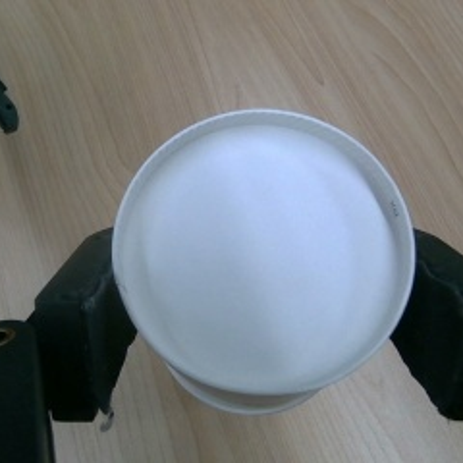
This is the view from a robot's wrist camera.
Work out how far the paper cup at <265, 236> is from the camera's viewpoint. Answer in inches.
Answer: 3.0 in
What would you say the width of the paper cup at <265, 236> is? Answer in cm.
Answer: 5.0 cm
